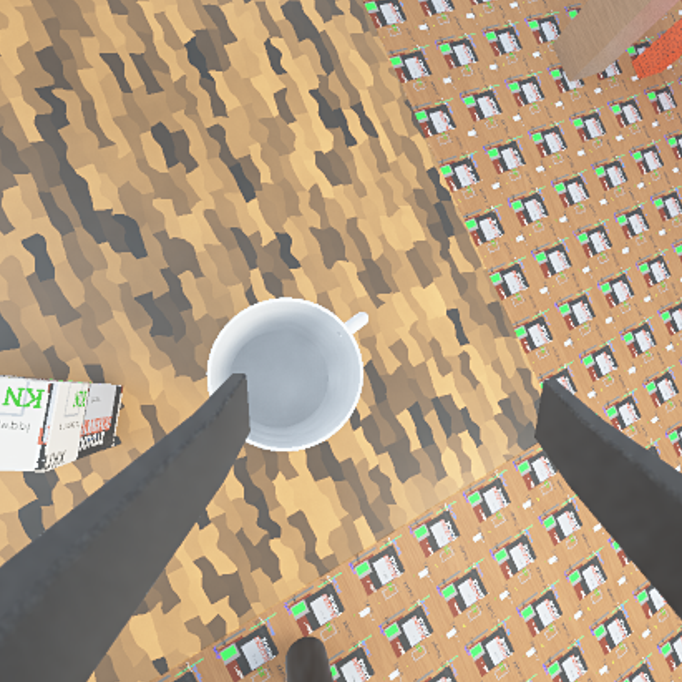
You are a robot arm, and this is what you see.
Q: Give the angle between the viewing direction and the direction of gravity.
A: 12 deg.
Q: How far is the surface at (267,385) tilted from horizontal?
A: 0 deg.
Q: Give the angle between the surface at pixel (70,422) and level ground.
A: 90 deg.
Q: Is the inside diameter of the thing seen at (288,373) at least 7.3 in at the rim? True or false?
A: False.
